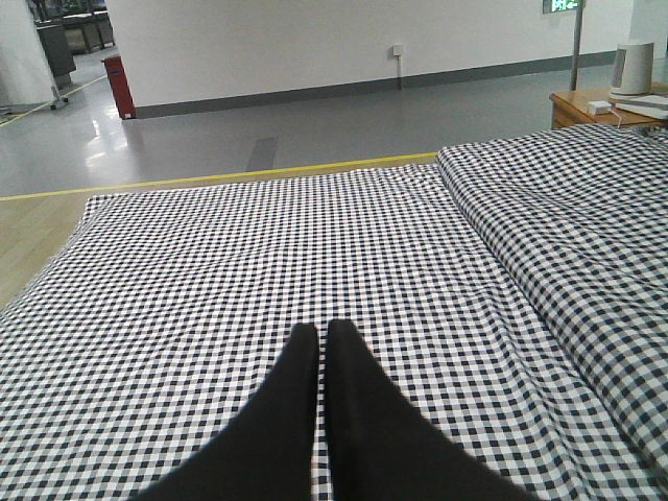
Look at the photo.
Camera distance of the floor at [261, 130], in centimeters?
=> 375.4
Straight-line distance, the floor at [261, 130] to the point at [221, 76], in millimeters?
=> 948
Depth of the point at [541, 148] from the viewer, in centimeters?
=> 124.2
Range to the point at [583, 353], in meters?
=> 0.676
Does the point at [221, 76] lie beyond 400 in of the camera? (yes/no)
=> No
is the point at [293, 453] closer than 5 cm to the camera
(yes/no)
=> No
